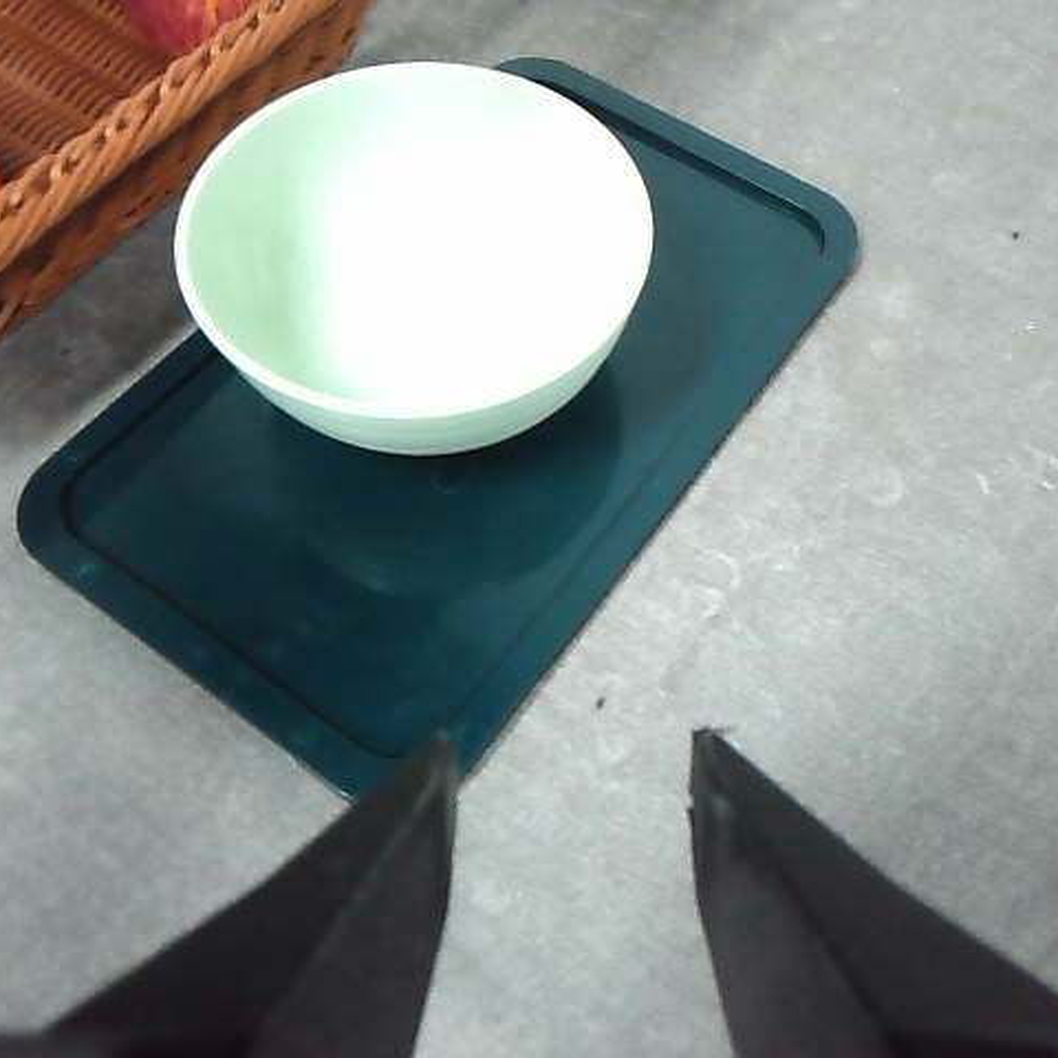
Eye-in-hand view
Query: Let's figure out how wide the green bowl located at column 413, row 247 is. I need it in cm.
Result: ~12.9 centimetres
Query: How far is the green bowl located at column 413, row 247 located from the wicker basket located at column 124, row 137, in cm?
Result: ~9.1 centimetres
